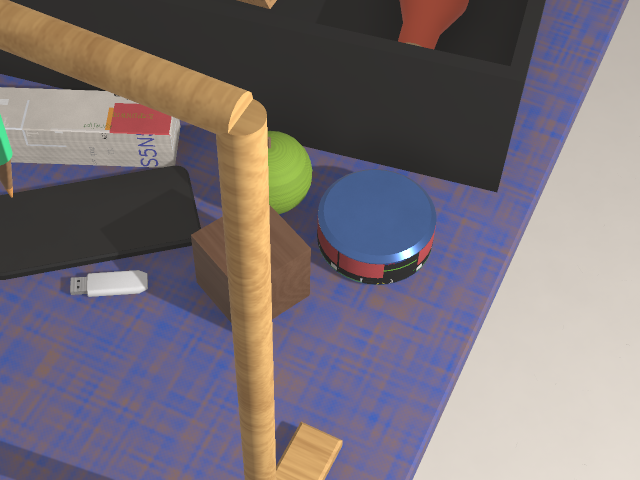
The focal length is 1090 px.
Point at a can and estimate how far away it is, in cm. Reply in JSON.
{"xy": [376, 226], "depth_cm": 76.7}
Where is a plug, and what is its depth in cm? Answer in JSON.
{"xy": [110, 283], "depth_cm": 76.7}
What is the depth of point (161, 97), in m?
0.352
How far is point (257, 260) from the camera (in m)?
0.406
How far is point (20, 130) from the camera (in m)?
0.808
